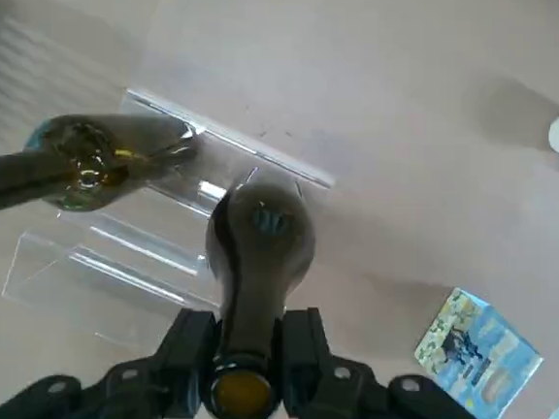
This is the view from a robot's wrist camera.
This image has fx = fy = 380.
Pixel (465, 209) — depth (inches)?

It's 20.2 in away.

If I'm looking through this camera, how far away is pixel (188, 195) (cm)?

Maybe 51.0 cm.

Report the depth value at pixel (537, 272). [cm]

About 53.1 cm.

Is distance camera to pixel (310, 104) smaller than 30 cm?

No.

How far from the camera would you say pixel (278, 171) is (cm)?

Somewhere near 50.3 cm.

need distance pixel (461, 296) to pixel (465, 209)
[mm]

My estimate is 120 mm.

